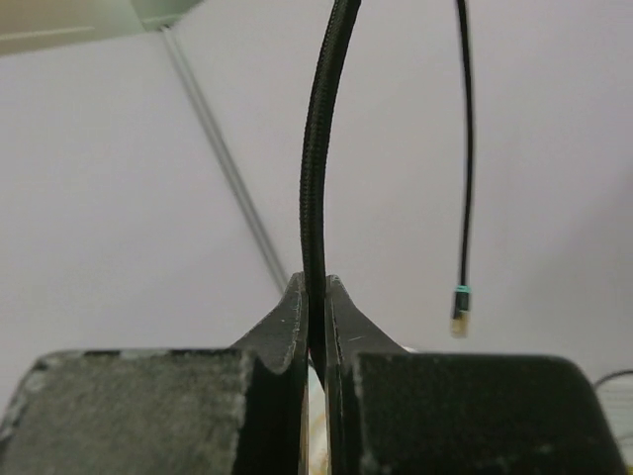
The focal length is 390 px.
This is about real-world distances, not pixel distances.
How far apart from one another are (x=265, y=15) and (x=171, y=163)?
1.223ft

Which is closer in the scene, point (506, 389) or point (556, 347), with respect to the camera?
point (506, 389)

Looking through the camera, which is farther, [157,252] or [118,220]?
[157,252]

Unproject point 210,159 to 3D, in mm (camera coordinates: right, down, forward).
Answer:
(-272, -197, 949)

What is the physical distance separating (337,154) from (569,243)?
0.453 m

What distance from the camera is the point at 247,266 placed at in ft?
3.356

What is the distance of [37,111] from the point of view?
68.2cm

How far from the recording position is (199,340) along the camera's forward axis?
907 mm

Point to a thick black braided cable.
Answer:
[321,148]

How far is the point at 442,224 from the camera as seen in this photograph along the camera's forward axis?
2.465ft

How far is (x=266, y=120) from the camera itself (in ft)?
2.825

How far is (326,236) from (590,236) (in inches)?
20.93

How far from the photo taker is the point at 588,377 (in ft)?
2.434

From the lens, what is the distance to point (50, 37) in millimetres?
1949

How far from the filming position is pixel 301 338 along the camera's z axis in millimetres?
86

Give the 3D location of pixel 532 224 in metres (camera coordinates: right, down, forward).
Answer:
(0.361, -0.027, 0.656)

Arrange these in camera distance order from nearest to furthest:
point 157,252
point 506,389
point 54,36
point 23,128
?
point 506,389 → point 23,128 → point 157,252 → point 54,36

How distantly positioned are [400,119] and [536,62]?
0.225 metres
